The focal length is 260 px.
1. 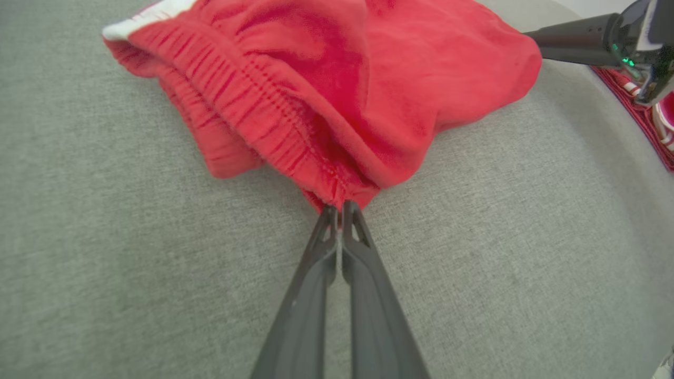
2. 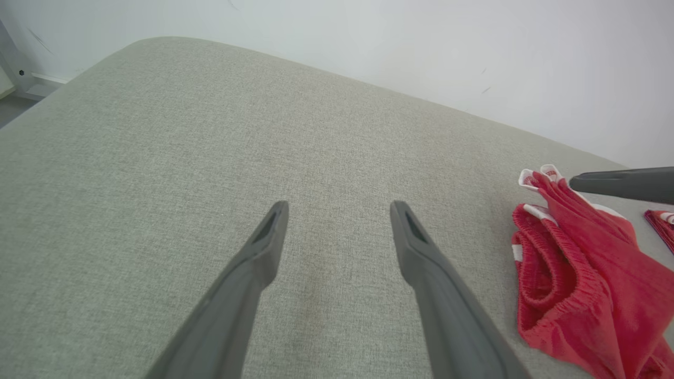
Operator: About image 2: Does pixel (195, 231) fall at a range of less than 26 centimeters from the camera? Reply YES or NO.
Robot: YES
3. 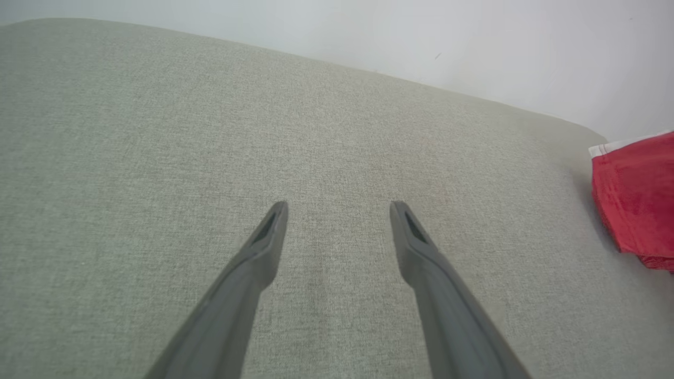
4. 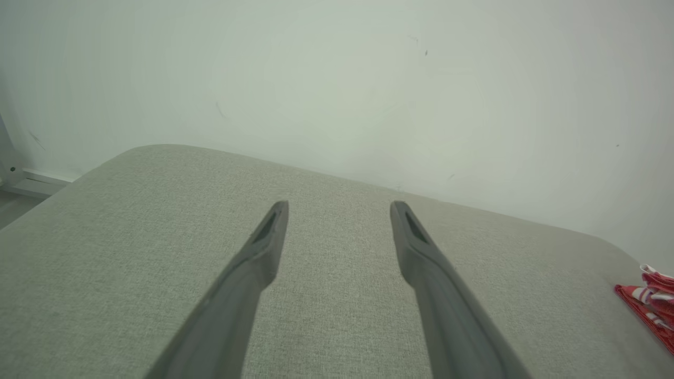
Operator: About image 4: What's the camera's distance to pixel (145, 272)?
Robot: 22.2 centimeters
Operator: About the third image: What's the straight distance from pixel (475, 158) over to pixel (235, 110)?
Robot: 25.0 centimeters
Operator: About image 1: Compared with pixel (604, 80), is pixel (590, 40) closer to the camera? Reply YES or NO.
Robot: YES
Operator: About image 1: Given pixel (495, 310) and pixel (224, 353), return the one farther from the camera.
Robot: pixel (495, 310)
